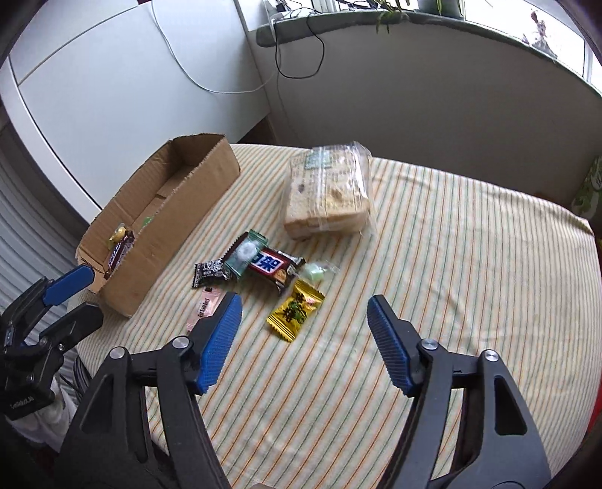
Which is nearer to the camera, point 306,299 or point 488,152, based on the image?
point 306,299

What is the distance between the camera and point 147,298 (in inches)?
8.85

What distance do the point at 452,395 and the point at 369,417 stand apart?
0.217 ft

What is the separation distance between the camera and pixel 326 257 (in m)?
0.215

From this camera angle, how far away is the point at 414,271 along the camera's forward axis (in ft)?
0.611

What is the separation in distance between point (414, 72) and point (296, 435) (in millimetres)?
690

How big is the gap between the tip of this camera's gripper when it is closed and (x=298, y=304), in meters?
0.057

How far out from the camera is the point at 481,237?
0.599 ft

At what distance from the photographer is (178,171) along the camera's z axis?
0.372m

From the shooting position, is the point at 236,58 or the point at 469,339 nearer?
the point at 469,339

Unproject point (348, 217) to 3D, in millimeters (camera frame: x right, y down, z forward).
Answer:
(40, -17, 197)

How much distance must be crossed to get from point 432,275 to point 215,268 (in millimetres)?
208

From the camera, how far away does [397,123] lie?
0.562 m

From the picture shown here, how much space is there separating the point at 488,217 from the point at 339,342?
20.3 cm

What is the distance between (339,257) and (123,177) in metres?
0.471

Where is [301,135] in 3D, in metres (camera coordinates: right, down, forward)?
(-0.004, -0.360, 0.765)

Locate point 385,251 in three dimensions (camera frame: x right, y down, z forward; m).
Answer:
(0.077, 0.013, 0.204)

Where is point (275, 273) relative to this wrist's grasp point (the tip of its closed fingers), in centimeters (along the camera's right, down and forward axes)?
(-2.4, -0.6, 6.5)

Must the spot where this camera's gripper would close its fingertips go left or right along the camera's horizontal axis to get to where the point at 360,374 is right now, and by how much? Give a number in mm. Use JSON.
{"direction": "right", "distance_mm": 42}

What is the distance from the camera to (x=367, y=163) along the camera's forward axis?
22.4 centimetres

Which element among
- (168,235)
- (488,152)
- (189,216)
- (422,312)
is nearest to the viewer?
(422,312)

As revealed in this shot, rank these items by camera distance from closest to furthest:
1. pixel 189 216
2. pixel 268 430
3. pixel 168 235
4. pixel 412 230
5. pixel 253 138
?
pixel 268 430 < pixel 412 230 < pixel 168 235 < pixel 189 216 < pixel 253 138

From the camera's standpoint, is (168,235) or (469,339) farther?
(168,235)

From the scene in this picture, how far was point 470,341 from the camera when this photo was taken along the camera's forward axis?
0.136 meters

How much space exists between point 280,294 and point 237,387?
0.091m

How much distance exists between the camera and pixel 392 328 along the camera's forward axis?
0.275 feet

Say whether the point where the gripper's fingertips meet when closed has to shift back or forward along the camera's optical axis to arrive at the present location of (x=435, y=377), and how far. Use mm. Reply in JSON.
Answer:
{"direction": "back", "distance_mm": 75}
